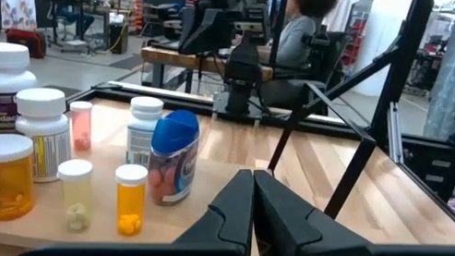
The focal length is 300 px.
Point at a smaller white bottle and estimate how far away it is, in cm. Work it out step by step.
Location: (41, 121)
Endpoints: (37, 88), (49, 181)
Span in the image = √((49 - 37)² + (181 - 88)²) = 94 px
Real span ≈ 9.9 cm
Depth = focal length · real span / span in the image = 300 · 9.9 / 94 = 31.6 cm
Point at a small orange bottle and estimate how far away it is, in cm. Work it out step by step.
Location: (130, 173)
Endpoints: (131, 164), (131, 235)
Span in the image = 235 - 164 = 71 px
Real span ≈ 6.3 cm
Depth = focal length · real span / span in the image = 300 · 6.3 / 71 = 26.6 cm
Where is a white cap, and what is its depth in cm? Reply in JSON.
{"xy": [3, 148], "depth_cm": 24.7}
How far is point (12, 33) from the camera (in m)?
4.207
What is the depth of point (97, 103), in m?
0.700
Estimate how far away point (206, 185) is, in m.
0.368
